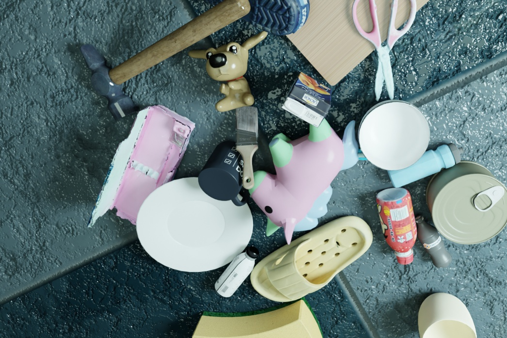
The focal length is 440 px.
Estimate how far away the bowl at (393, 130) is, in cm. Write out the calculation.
Opposite edges: (357, 134), (429, 134)
True span across the line of sight ≈ 11.9 cm
Span in the image = 429 - 357 = 72 px
Depth = focal length * true span / span in the image = 440 * 11.9 / 72 = 72.7 cm
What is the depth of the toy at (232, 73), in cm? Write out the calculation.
Opposite edges: (188, 54), (267, 33)
True span across the line of sight ≈ 12.9 cm
Span in the image = sqrt((267 - 188)^2 + (54 - 33)^2) = 82 px
Depth = focal length * true span / span in the image = 440 * 12.9 / 82 = 69.2 cm
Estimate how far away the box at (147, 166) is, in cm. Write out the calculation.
Opposite edges: (150, 106), (90, 227)
True span across the line of sight ≈ 23.2 cm
Span in the image = sqrt((150 - 90)^2 + (227 - 106)^2) = 135 px
Depth = focal length * true span / span in the image = 440 * 23.2 / 135 = 75.6 cm
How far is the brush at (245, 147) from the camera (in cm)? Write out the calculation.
Opposite edges: (247, 106), (247, 189)
True span across the line of sight ≈ 13.7 cm
Span in the image = 189 - 106 = 83 px
Depth = focal length * true span / span in the image = 440 * 13.7 / 83 = 72.6 cm
